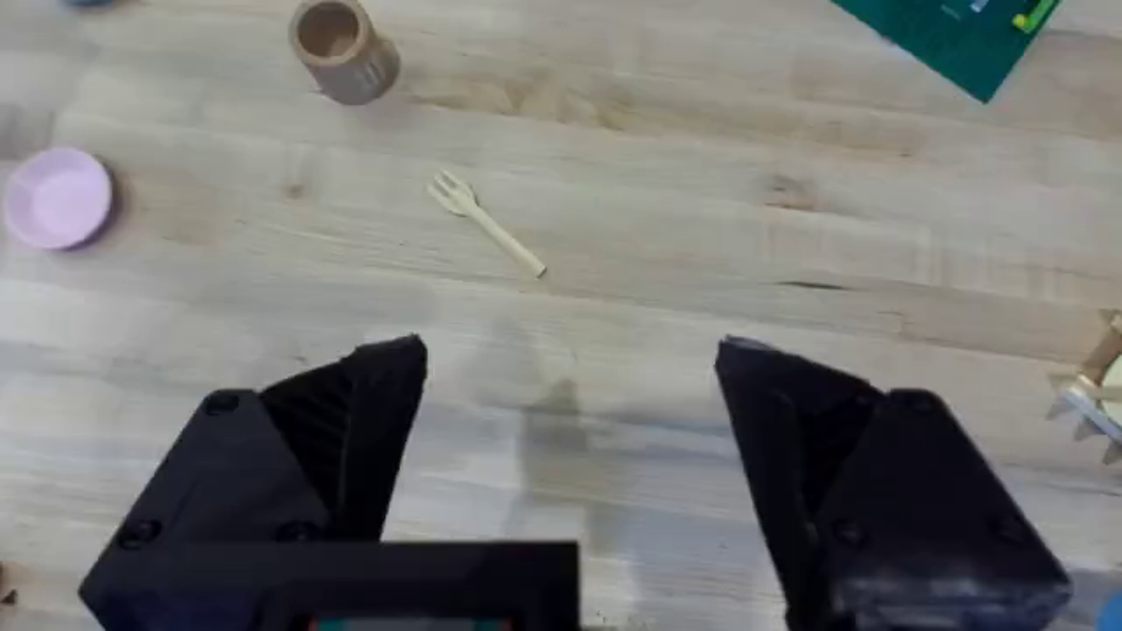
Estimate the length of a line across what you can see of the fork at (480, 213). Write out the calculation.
True span ≈ 11.1 cm
Opposite edges: (434, 178), (546, 265)
Span in pixels = √((546 − 434)² + (265 − 178)²) = 142 px
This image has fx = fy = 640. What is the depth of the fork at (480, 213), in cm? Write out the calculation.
Distance = focal length × true span / span in pixels = 640 × 11.1 / 142 = 50.0 cm
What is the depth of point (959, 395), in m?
0.479
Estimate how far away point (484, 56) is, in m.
0.518
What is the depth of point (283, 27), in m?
0.520
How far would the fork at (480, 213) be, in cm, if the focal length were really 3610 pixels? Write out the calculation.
Distance = focal length × true span / span in pixels = 3610 × 11.1 / 142 = 282.2 cm
